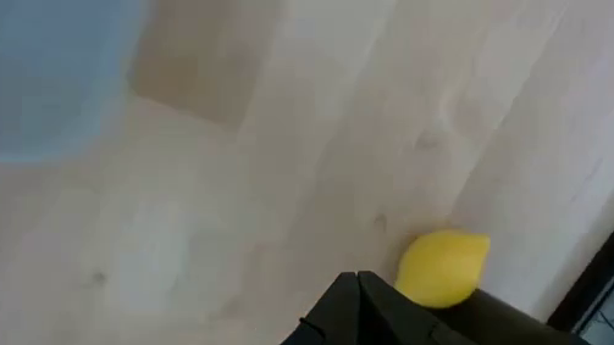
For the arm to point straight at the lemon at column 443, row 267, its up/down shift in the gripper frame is 4 cm down.
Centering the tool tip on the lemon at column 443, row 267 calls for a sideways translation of 6 cm right.
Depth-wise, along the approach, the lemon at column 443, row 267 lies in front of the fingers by 10 cm.
